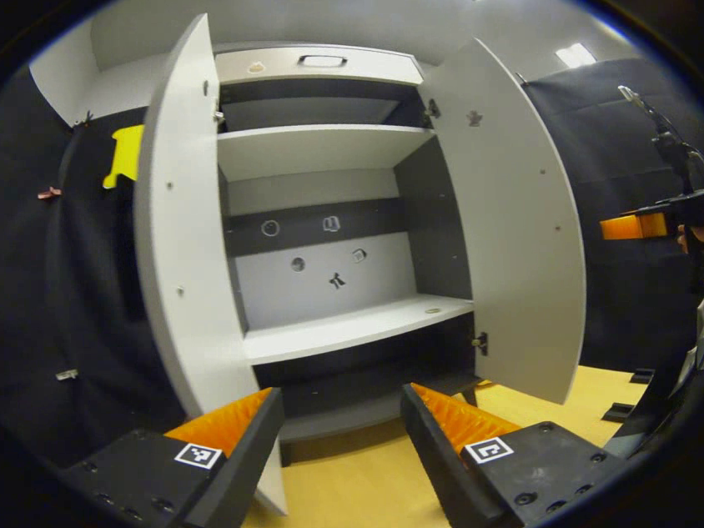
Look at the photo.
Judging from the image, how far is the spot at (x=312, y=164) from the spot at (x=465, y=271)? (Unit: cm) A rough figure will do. 49 centimetres
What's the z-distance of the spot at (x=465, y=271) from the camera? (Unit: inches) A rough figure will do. 22 inches
